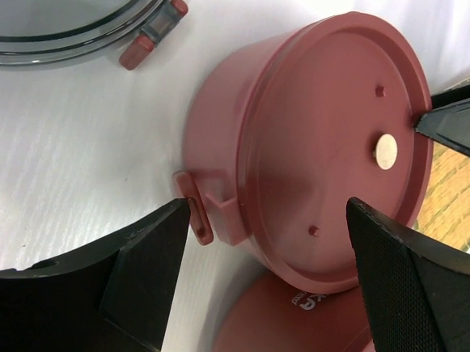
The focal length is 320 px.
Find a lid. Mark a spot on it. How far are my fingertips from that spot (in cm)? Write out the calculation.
Where the fingertips would meet: pixel (265, 206), depth ≈ 14.9 cm
Lid: pixel (329, 137), depth ≈ 16.0 cm
Forward = object depth - fingertip depth = 16.0 - 14.9 = 1.1 cm
Right of the fingertips ≈ 3.3 cm
Down from the fingertips ≈ -3.4 cm
Distance = sqrt(forward^2 + right^2 + down^2) = sqrt(1.1^2 + 3.3^2 + (-3.4)^2) = 4.9 cm
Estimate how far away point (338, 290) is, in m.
0.17
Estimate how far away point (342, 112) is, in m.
0.16
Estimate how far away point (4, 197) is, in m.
0.14
